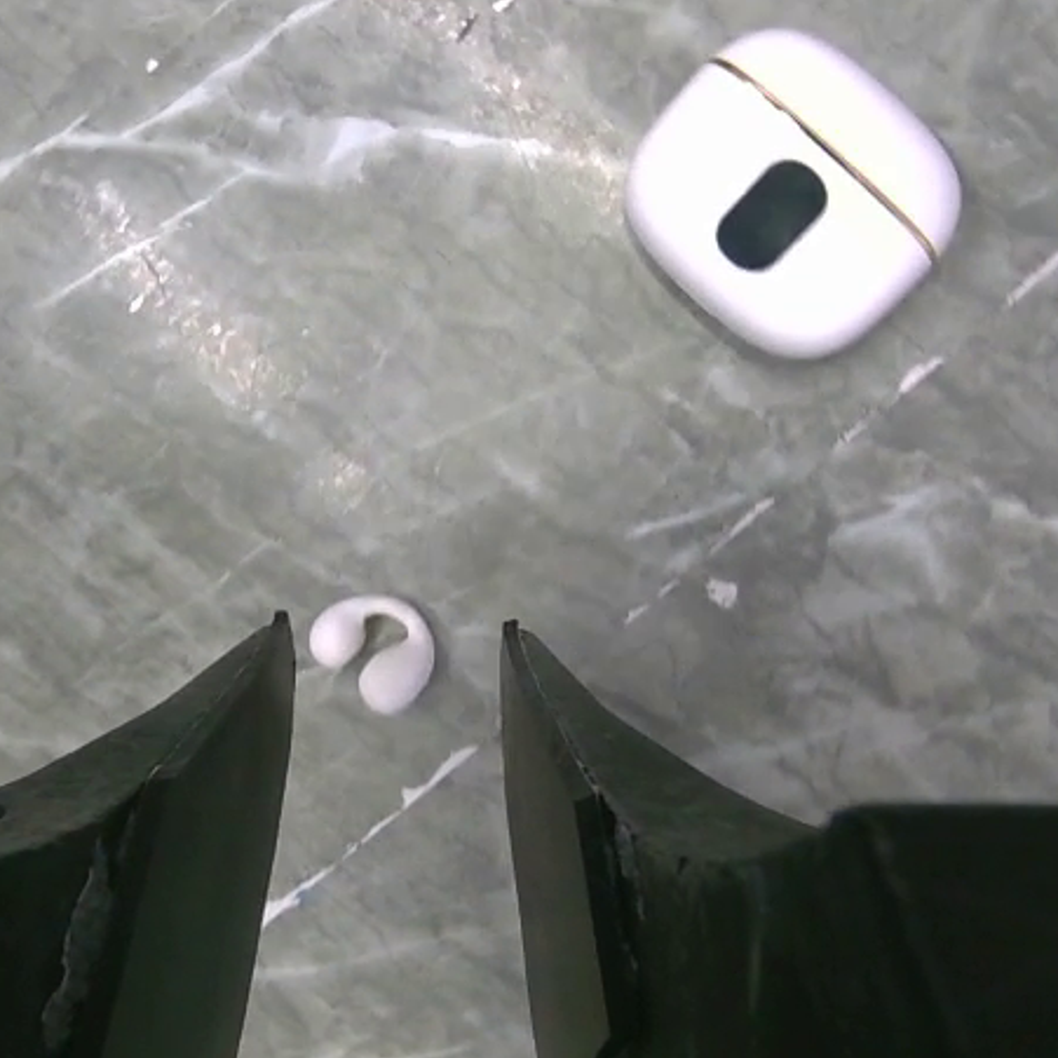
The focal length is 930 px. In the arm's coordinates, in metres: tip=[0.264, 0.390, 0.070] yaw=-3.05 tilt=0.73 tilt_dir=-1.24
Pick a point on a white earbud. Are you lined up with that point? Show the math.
White earbud: at (395, 676)
Where the gripper would land, going straight down: (458, 578)
Error right in the image ≈ -0.013 m
Error up in the image ≈ -0.022 m
Image right, in the arm's axes = (cos(yaw), sin(yaw)) = (cos(-3.05), sin(-3.05)) = (-0.996, -0.091)
Image up, in the arm's axes = (-sin(yaw), cos(yaw)) = (0.091, -0.996)
Move = error right × image right + error up × image up = -0.013 × (-0.996, -0.091) + (-0.022) × (0.091, -0.996) = (0.011, 0.023) m
New position = tip + move = (0.264, 0.390) + (0.011, 0.023) = (0.275, 0.413) m
Distance to move = √(0.011² + 0.023²) = 0.025 m
Lined up (within 0.02 m)? 0.025 ≥ 0.02, so no
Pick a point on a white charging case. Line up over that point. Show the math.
White charging case: at (791, 195)
Where the gripper would land, going straight down: (458, 578)
Error right in the image ≈ 0.062 m
Error up in the image ≈ 0.074 m
Image right, in the arm's axes = (cos(yaw), sin(yaw)) = (cos(-3.05), sin(-3.05)) = (-0.996, -0.091)
Image up, in the arm's axes = (-sin(yaw), cos(yaw)) = (0.091, -0.996)
Move = error right × image right + error up × image up = 0.062 × (-0.996, -0.091) + 0.074 × (0.091, -0.996) = (-0.055, -0.079) m
New position = tip + move = (0.264, 0.390) + (-0.055, -0.079) = (0.209, 0.311) m
Distance to move = √((-0.055)² + (-0.079)²) = 0.096 m
Lined up to begin with (within 0.02 m)? 0.096 ≥ 0.02, so no
